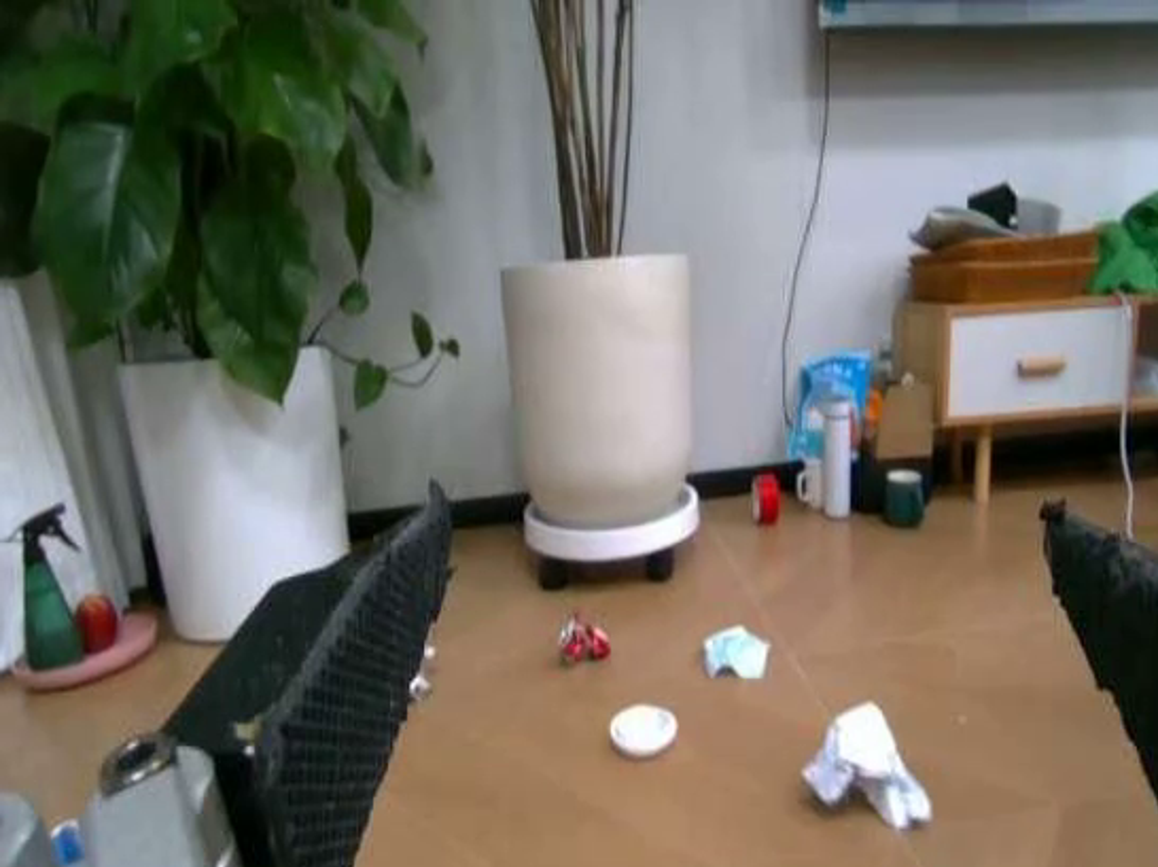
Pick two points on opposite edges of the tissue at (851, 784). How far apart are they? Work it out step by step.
Physical size ≈ 9.9 cm
Opposite edges: (823, 800), (900, 758)
Size in pixels = √((900 - 823)² + (800 - 758)²) = 88 px
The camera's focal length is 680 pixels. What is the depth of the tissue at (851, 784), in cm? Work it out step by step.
Depth = focal length · physical size / size in pixels = 680 · 9.9 / 88 = 76.5 cm
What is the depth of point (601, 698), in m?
1.077
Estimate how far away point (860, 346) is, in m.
1.942
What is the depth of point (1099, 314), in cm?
167.8
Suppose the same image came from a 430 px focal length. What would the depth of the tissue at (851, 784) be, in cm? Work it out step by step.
Depth = focal length · physical size / size in pixels = 430 · 9.9 / 88 = 48.4 cm
